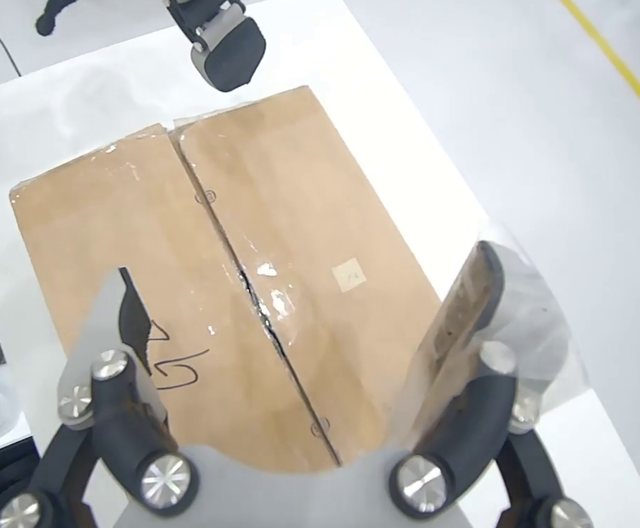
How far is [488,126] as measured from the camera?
1330mm

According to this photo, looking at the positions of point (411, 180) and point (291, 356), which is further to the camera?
point (411, 180)

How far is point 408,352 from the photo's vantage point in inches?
9.18

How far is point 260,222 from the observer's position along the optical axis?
9.20 inches

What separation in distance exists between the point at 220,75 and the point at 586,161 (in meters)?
1.695

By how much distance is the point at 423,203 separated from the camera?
0.448m

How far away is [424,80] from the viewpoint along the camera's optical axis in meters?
1.320

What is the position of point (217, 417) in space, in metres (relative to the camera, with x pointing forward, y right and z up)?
(0.205, -0.064, -0.094)

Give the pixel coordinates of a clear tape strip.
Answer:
(540, 314)

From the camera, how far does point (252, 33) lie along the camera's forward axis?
24.2 cm

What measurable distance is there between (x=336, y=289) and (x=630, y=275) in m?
1.618

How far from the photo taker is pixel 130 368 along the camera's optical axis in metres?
0.079

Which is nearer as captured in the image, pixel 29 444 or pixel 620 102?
pixel 29 444

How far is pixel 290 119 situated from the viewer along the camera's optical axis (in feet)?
0.854

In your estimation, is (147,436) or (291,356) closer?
(147,436)

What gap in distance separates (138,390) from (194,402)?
14.2cm

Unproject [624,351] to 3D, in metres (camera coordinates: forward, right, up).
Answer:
(1.214, 1.122, -0.324)

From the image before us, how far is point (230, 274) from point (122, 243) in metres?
0.075
